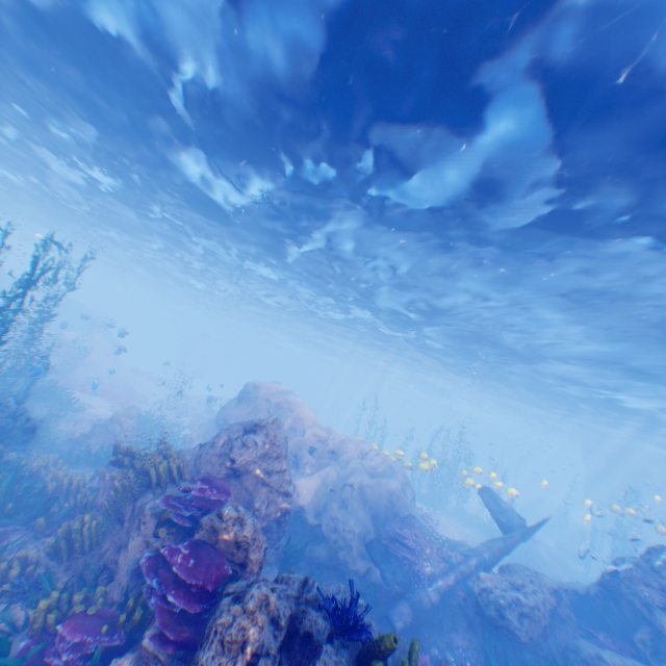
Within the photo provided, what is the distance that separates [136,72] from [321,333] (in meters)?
30.6

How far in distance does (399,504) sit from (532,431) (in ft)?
174

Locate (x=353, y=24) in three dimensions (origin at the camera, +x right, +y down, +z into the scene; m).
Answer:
(0.40, -6.08, 6.57)

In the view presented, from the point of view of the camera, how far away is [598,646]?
9.84 meters

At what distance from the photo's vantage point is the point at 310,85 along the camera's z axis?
26.9 ft

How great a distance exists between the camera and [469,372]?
31.3 meters

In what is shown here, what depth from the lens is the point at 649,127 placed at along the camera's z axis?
6.46 metres

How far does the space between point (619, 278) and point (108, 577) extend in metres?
16.0

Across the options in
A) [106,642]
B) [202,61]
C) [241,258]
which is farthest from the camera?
[241,258]

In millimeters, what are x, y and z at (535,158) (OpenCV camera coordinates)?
(4834, -4163, 7953)

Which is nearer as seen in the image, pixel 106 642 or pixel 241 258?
pixel 106 642

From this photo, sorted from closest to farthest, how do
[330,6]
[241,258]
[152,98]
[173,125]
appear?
[330,6]
[152,98]
[173,125]
[241,258]

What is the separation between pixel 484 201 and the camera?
985 cm

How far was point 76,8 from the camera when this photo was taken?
8453 mm

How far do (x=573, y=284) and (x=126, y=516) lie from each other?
1543 centimetres

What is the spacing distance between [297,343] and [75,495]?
154 feet

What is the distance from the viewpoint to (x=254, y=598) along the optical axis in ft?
13.2

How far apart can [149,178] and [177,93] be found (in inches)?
294

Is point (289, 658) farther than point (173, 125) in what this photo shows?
No

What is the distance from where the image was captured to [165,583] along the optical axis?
180 inches

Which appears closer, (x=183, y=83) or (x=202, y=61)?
(x=202, y=61)

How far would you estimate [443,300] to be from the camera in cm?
1769

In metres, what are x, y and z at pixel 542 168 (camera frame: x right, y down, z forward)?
(5.11, -4.02, 8.12)
